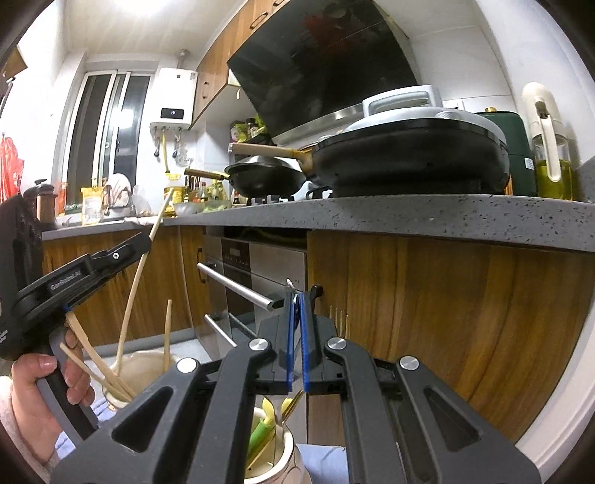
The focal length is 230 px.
The distance between the lens and the green utensil @ (x=259, y=435) is 13 centimeters.
The camera is separated from the point at (x=269, y=77) by 93 centimeters.
The distance between the lens and the point at (x=275, y=140) is 126 centimeters.
Comparing the point at (x=109, y=177) with the point at (x=110, y=332), the object at greater depth is the point at (x=109, y=177).
A straight line from the green utensil @ (x=259, y=435) to the point at (x=109, y=177) would be 206 centimeters long.
From the viewpoint of this photo, the point at (x=338, y=278) is 35 centimeters away.
The picture puts the point at (x=111, y=146) at a depth of 133 centimeters.
Looking through the camera, the point at (x=325, y=255) is about 36 centimeters away.
